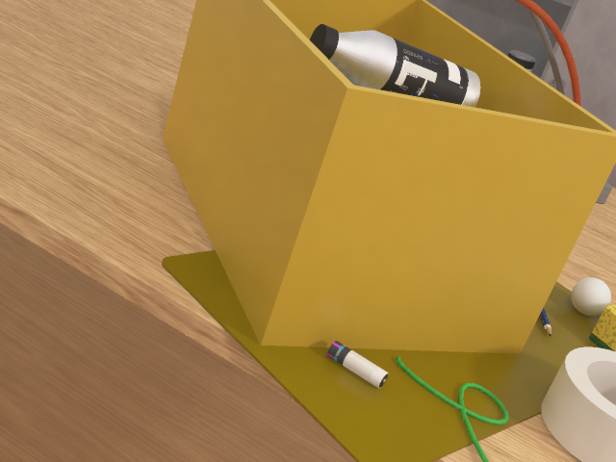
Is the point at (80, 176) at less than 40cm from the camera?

no

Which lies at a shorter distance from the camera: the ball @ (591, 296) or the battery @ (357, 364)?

the battery

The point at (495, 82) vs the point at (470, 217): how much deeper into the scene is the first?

approx. 16.4cm

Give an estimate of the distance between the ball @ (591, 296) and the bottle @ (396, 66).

approx. 32.3cm

